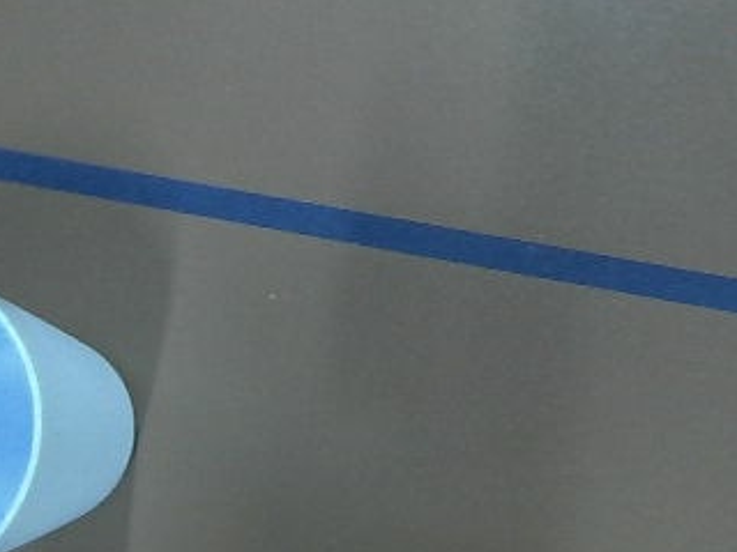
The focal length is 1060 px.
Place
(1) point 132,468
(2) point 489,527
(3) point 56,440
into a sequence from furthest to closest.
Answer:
(1) point 132,468 > (2) point 489,527 > (3) point 56,440

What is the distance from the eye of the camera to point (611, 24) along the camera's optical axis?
320 mm

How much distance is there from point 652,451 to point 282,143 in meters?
0.146

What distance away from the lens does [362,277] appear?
12.76 inches

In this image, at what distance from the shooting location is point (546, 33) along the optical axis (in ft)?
1.061

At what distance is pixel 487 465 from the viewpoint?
1.021 ft

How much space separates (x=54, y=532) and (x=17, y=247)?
89mm

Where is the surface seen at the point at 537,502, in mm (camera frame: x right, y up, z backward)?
(50, -67, -307)

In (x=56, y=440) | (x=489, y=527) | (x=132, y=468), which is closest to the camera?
(x=56, y=440)

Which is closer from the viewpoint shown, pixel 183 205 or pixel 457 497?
pixel 457 497

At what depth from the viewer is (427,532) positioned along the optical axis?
312 mm

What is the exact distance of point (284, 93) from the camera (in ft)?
1.098

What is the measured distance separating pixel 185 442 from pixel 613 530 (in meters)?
0.132

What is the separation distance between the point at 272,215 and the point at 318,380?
0.053 meters

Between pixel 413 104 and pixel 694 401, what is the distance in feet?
0.403

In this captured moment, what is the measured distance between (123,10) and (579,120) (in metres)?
0.146

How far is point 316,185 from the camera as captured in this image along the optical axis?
330mm

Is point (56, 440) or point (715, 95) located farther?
point (715, 95)

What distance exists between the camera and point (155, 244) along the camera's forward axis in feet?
1.102

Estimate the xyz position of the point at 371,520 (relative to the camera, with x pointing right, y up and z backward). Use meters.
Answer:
(0.001, -0.073, -0.315)

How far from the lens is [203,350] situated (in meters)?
0.330

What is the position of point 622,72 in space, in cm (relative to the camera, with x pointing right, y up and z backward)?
(7.6, 6.1, -31.8)

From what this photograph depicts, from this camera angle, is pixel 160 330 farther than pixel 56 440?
Yes
